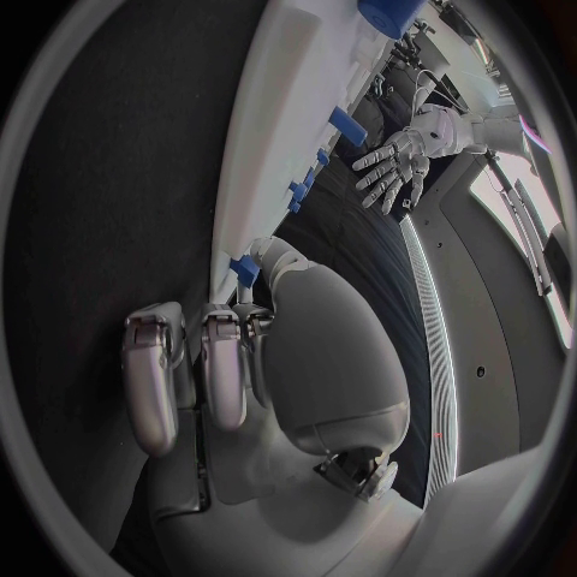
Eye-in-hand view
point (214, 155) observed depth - 2.4 inches
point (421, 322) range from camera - 54.3 inches
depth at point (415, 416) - 32.7 inches
